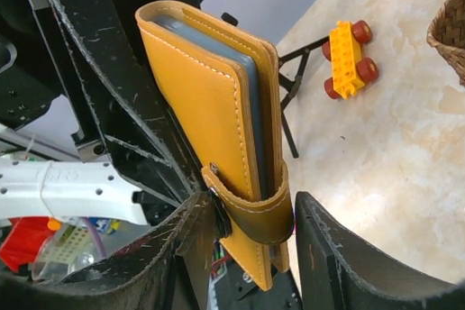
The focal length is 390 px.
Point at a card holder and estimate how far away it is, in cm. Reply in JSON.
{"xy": [202, 80], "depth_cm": 12.0}
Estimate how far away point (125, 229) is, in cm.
77.1
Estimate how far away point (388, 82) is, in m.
0.441
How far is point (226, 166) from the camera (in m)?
0.136
